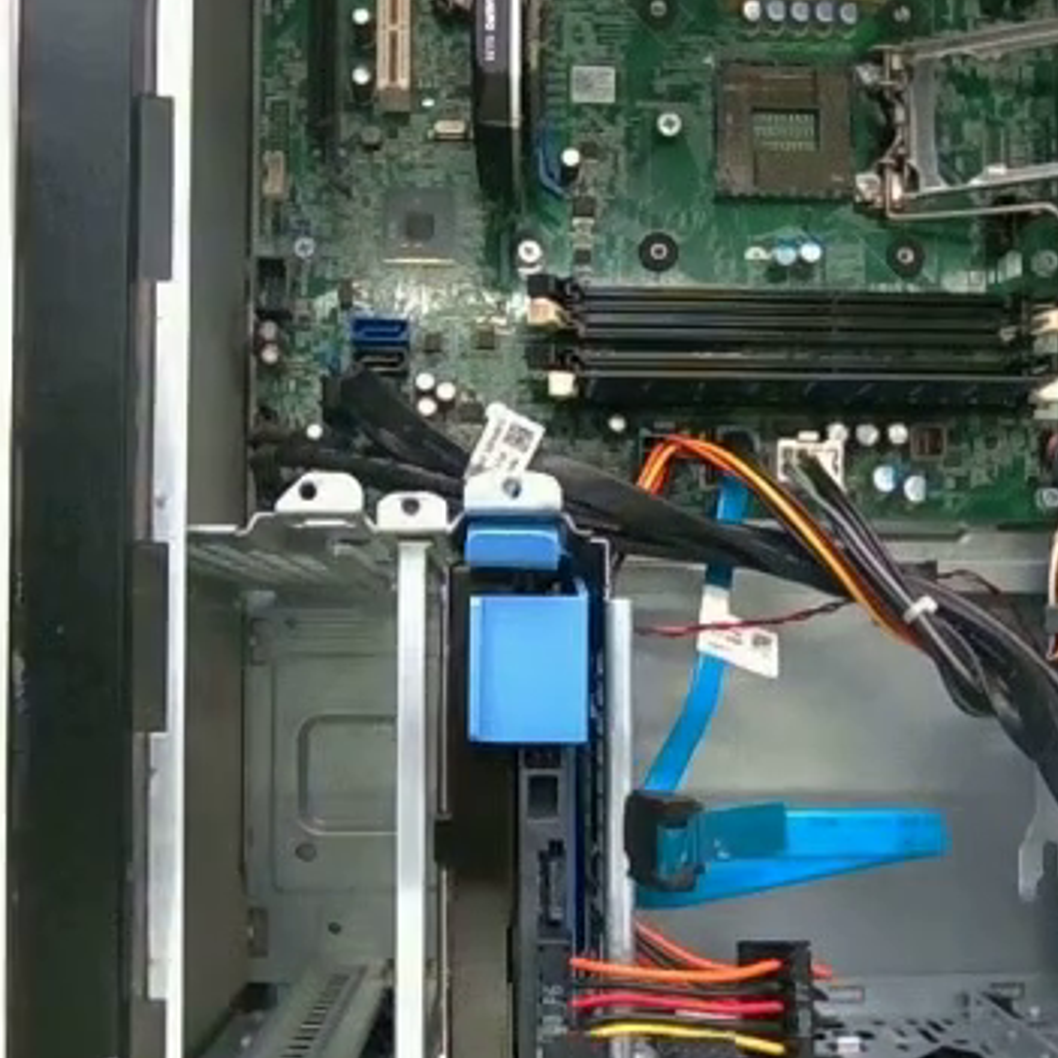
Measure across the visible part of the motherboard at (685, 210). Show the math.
Physical span ≈ 23.7 cm
Edge pixels: (257, 210), (1053, 210)
Span in the image = 1053 − 257 = 796 px
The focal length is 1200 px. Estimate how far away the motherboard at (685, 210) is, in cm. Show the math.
Distance = focal length × physical span ÷ span in the image = 1200 × 23.7 ÷ 796 = 35.7 cm
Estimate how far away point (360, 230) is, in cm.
35.2
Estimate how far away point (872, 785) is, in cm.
37.2
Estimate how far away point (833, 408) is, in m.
0.35
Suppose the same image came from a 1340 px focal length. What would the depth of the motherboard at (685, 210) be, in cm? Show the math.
Distance = focal length × physical span ÷ span in the image = 1340 × 23.7 ÷ 796 = 39.9 cm
